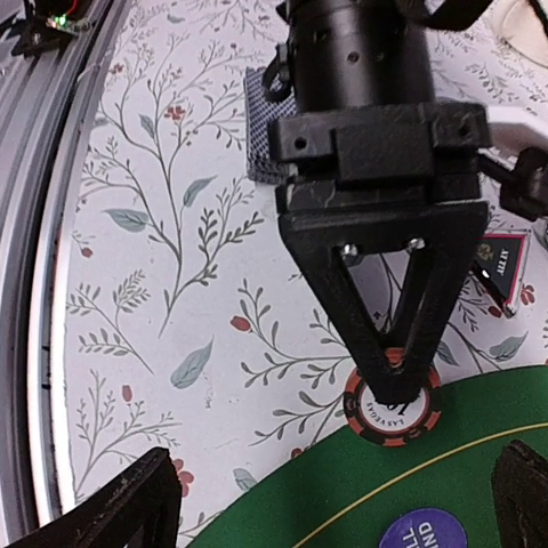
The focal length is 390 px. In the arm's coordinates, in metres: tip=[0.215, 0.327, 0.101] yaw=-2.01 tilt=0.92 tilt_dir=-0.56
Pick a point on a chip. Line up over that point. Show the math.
Chip: pixel (384, 425)
Where the gripper would land: (310, 464)
Error right in the picture ≈ 0.027 m
Error up in the picture ≈ 0.016 m
Picture right, in the arm's axes = (cos(yaw), sin(yaw)) = (cos(-2.01), sin(-2.01)) = (-0.425, -0.905)
Picture up, in the arm's axes = (-sin(yaw), cos(yaw)) = (0.905, -0.425)
Move = error right × picture right + error up × picture up = 0.027 × (-0.425, -0.905) + 0.016 × (0.905, -0.425) = (0.003, -0.031) m
Target = tip + move = (0.215, 0.327) + (0.003, -0.031) = (0.218, 0.296) m
Length of the move = √(0.003² + (-0.031)²) = 0.031 m
Lined up before the move (within 0.02 m)? 0.031 ≥ 0.02, so no
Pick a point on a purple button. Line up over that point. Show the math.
Purple button: pixel (425, 528)
Where the gripper would land: (310, 464)
Error right in the picture ≈ 0.055 m
Error up in the picture ≈ -0.036 m
Picture right, in the arm's axes = (cos(yaw), sin(yaw)) = (cos(-2.01), sin(-2.01)) = (-0.425, -0.905)
Picture up, in the arm's axes = (-sin(yaw), cos(yaw)) = (0.905, -0.425)
Move = error right × picture right + error up × picture up = 0.055 × (-0.425, -0.905) + (-0.036) × (0.905, -0.425) = (-0.056, -0.034) m
Target = tip + move = (0.215, 0.327) + (-0.056, -0.034) = (0.159, 0.293) m
Length of the move = √((-0.056)² + (-0.034)²) = 0.066 m
Lined up before the move (within 0.02 m)? 0.066 ≥ 0.02, so no
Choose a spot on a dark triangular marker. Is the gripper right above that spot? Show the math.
Dark triangular marker: pixel (498, 265)
Where the gripper would land: (310, 464)
Error right in the picture ≈ 0.117 m
Error up in the picture ≈ 0.110 m
Picture right, in the arm's axes = (cos(yaw), sin(yaw)) = (cos(-2.01), sin(-2.01)) = (-0.425, -0.905)
Picture up, in the arm's axes = (-sin(yaw), cos(yaw)) = (0.905, -0.425)
Move = error right × picture right + error up × picture up = 0.117 × (-0.425, -0.905) + 0.110 × (0.905, -0.425) = (0.050, -0.153) m
Target = tip + move = (0.215, 0.327) + (0.050, -0.153) = (0.265, 0.174) m
Length of the move = √(0.050² + (-0.153)²) = 0.161 m
Lined up (within 0.02 m)? 0.161 ≥ 0.02, so no
